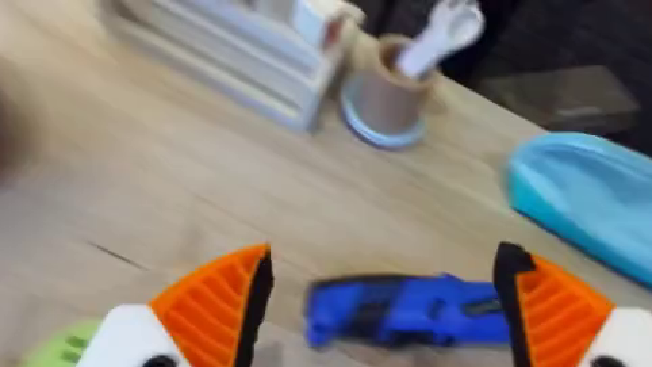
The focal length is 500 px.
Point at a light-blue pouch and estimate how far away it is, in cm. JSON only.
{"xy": [639, 216], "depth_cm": 42.9}
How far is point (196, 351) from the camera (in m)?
0.130
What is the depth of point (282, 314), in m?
0.352
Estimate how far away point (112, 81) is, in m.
0.382
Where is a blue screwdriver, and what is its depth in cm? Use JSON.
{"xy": [401, 310], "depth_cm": 33.8}
